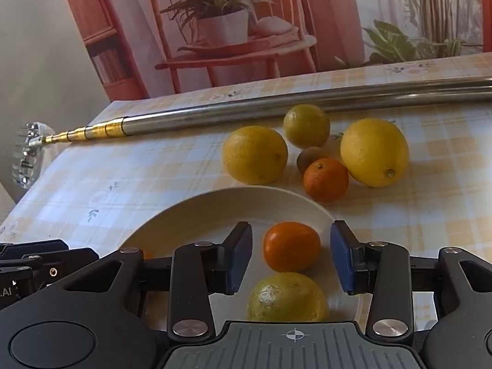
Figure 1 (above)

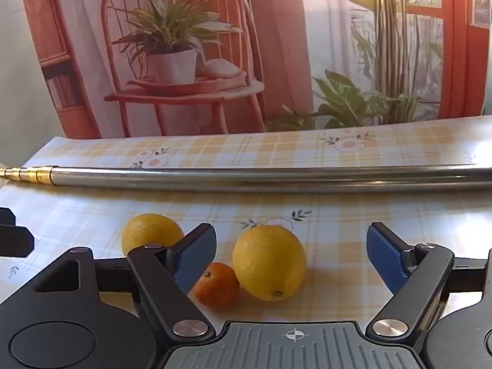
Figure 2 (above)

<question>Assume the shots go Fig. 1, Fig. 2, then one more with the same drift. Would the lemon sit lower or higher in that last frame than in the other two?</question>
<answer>lower</answer>
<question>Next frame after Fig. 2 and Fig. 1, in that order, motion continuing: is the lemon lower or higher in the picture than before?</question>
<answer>higher</answer>
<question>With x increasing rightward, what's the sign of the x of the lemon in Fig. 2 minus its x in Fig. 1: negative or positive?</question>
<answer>negative</answer>
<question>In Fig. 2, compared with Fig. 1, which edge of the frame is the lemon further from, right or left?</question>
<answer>right</answer>
